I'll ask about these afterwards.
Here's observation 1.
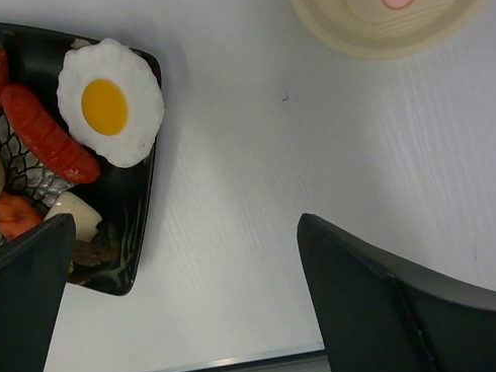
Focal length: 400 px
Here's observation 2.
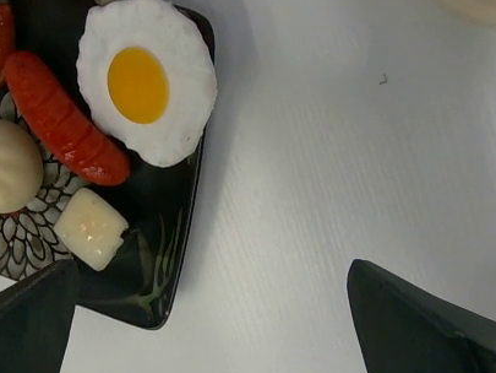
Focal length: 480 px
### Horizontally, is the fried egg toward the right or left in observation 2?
left

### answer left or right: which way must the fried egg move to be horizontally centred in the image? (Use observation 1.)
right

